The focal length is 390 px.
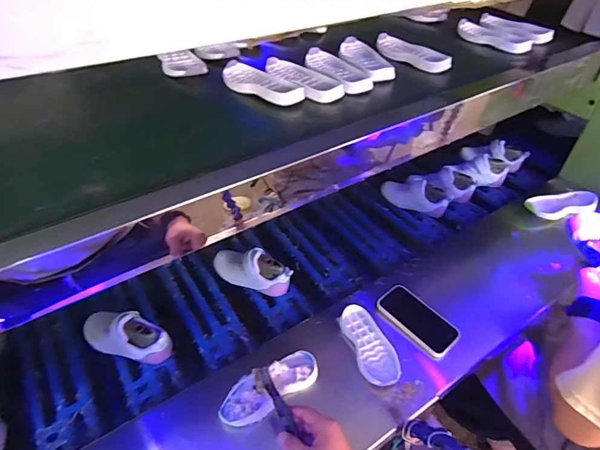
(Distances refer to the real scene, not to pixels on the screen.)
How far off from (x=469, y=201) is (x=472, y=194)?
0.022 meters

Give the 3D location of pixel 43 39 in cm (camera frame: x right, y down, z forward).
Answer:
(-10.6, -7.7, 16.5)

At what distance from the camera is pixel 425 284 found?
85.5 centimetres

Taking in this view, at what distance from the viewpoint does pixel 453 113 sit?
125.3 centimetres

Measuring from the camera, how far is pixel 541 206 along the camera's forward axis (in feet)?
3.320

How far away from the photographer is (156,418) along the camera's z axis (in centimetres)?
63.5

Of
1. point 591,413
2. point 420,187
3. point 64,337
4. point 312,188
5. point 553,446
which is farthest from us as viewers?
point 312,188

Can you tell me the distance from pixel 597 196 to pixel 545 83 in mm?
414

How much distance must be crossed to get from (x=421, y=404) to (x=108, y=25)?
26.14 inches

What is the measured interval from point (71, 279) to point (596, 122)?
4.448 ft

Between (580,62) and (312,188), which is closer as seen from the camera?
(580,62)

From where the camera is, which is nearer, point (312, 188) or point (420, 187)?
point (420, 187)

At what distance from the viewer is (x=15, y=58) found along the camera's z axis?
16.4 cm

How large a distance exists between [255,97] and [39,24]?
0.615 meters

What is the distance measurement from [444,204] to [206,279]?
653 millimetres

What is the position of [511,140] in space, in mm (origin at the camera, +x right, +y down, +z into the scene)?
(717, -286, 1311)

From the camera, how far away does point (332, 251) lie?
0.984m

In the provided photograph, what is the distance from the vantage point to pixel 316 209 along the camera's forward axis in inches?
45.97

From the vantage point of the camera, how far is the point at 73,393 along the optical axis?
28.44 inches

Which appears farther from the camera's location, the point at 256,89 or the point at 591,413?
the point at 256,89

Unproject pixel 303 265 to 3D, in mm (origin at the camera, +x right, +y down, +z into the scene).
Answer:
(9, 100, 949)

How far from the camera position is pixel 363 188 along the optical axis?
47.89 inches

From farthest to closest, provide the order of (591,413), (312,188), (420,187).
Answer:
1. (312,188)
2. (420,187)
3. (591,413)
